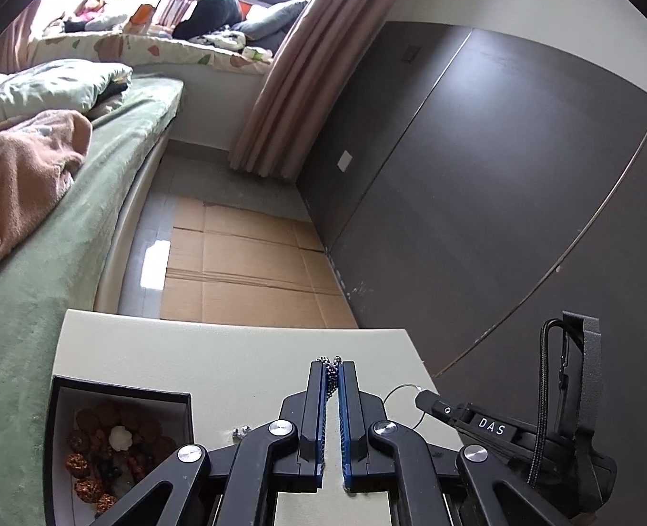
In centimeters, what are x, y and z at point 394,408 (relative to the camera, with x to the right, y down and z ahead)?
(8.1, 16.5, 29.7)

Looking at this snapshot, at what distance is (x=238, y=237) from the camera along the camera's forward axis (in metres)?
1.148

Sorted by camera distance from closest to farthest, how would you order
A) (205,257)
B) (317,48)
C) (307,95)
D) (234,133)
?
(205,257) → (317,48) → (307,95) → (234,133)

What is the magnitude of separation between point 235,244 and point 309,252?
33.4 cm

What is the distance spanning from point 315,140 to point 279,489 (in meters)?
1.755

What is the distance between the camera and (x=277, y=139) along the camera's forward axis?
143.2 cm

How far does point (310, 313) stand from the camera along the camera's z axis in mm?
1001

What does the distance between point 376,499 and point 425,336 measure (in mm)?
633

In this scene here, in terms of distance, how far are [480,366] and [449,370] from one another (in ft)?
0.320

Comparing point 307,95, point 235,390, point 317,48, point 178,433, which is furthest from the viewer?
point 307,95

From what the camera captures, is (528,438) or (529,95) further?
(529,95)

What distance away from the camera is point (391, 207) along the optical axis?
1.004m

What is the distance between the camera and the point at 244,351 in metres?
0.277

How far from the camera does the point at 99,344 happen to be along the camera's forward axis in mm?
201

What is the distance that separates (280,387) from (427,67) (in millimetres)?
1197

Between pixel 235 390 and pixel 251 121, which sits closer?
pixel 235 390

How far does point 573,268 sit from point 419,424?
1.596ft

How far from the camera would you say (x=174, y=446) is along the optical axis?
156mm

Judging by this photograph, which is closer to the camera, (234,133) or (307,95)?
(307,95)

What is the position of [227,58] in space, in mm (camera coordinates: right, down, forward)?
(-488, -1056, 1171)

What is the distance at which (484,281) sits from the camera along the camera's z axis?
2.150 ft

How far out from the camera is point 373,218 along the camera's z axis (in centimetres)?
108.3

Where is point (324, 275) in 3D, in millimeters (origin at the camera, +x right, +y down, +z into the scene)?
(3, 51, 1207)
